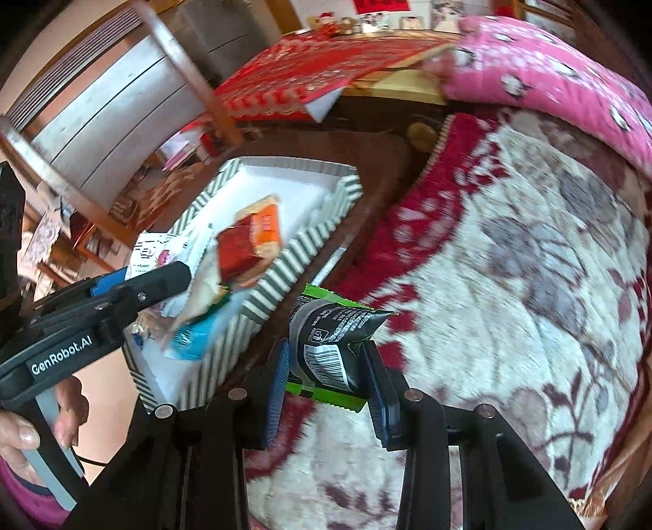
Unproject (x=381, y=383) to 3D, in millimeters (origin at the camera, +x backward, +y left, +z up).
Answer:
(-83, -21, -36)

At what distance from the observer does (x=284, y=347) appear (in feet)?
0.364

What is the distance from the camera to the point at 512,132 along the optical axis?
22.5 centimetres

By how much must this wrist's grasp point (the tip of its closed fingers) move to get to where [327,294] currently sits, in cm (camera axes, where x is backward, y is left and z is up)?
(-0.2, -0.2, 3.0)

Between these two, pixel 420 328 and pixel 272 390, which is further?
pixel 420 328

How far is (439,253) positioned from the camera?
0.707ft

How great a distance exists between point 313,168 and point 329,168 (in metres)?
0.027

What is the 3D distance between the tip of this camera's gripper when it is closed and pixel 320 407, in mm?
93

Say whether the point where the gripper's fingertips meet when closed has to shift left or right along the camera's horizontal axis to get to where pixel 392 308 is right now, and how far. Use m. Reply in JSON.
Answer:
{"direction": "right", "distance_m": 0.061}

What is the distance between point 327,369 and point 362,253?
176 millimetres

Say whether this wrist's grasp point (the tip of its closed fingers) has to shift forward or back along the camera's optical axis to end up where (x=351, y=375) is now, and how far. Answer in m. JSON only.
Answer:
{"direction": "back", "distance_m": 0.025}

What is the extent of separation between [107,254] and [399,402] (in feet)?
7.752

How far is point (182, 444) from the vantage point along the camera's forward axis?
60 mm

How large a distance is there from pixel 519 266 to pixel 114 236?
59.3 centimetres

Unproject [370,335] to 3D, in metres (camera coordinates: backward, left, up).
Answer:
(-0.111, -0.022, -0.024)

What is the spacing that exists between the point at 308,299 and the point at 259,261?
0.406 feet

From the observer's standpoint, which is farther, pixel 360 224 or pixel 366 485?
pixel 360 224

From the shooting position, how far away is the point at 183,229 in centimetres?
33.7

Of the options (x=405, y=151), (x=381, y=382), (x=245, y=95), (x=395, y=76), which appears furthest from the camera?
(x=245, y=95)

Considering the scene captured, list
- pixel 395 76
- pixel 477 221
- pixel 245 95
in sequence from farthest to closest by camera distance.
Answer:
pixel 245 95 → pixel 395 76 → pixel 477 221

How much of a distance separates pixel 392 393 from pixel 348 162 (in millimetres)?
310

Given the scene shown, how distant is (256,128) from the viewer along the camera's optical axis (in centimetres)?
86.9

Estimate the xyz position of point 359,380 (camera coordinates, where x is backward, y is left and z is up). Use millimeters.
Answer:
(-104, -17, -44)

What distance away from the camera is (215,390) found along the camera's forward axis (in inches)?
8.14

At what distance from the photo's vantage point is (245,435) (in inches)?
2.63

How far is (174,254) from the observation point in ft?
0.453

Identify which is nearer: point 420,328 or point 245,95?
point 420,328
